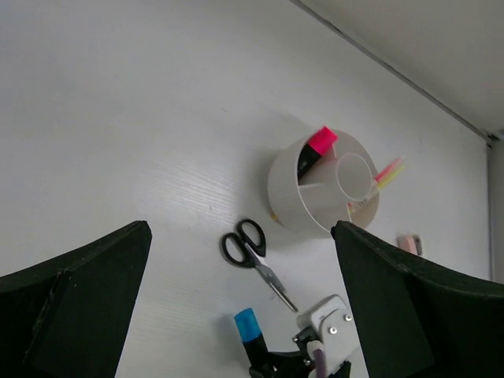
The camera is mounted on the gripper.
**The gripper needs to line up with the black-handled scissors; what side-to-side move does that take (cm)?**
Right by 0.5 centimeters.

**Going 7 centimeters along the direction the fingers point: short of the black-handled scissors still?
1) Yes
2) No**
1)

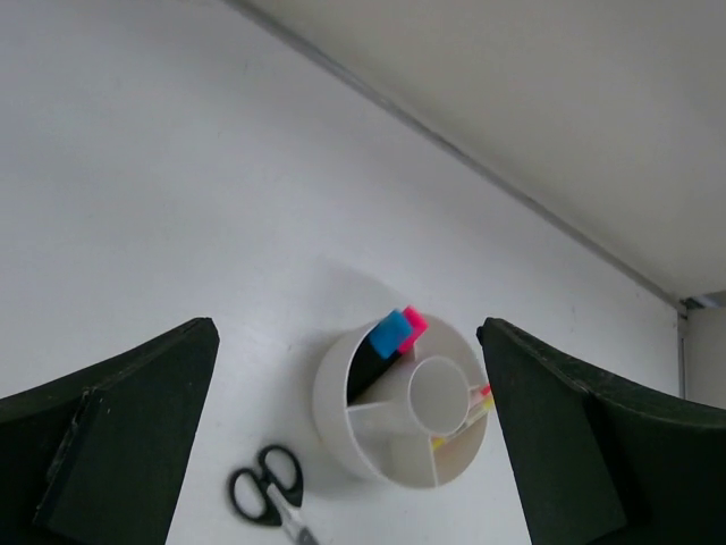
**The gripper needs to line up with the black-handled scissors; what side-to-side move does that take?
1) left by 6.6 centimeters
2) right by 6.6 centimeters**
1)

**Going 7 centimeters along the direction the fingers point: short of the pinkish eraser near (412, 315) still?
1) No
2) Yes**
2)

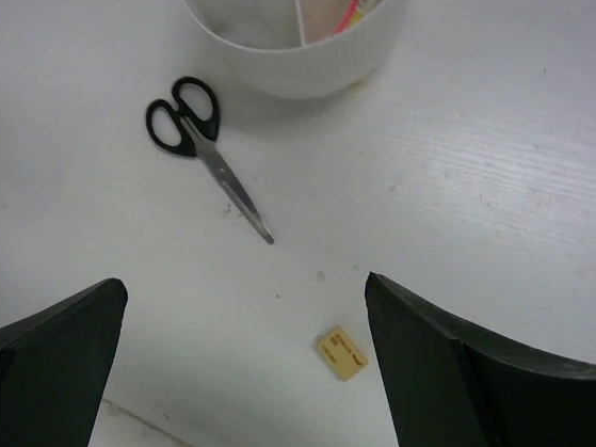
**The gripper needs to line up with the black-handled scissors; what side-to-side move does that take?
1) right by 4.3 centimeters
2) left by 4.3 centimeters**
2)

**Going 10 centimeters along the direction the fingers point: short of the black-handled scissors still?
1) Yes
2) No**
1)

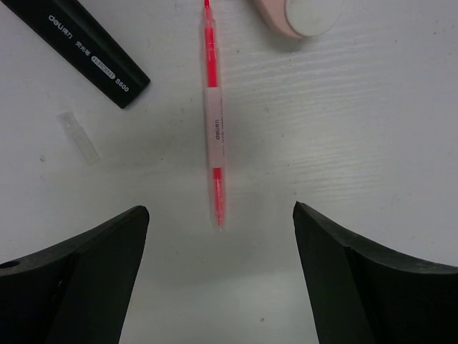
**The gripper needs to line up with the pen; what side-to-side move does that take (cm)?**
Left by 0.4 centimeters.

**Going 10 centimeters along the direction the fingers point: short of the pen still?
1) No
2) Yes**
1)

